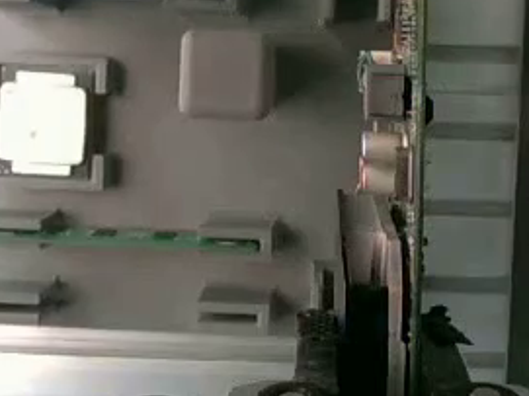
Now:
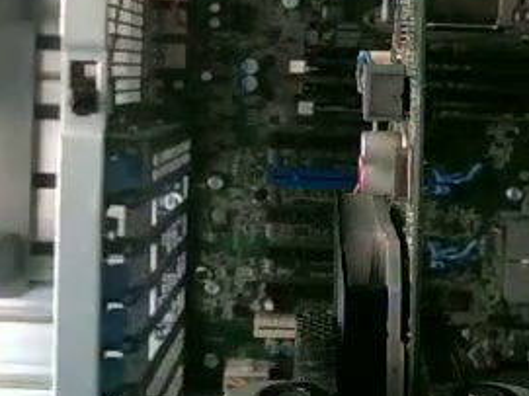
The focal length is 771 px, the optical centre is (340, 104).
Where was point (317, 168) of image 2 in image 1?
out of view
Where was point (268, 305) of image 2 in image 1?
out of view
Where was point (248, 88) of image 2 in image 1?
out of view
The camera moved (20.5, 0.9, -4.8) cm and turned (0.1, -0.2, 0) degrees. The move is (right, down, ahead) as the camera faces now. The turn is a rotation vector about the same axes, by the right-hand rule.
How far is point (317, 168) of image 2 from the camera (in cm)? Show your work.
Match in image 1: out of view, so can't triangulate
Depth ~ 42.1 cm
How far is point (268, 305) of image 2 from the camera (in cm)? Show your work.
Match in image 1: out of view, so can't triangulate
Depth ~ 41.6 cm
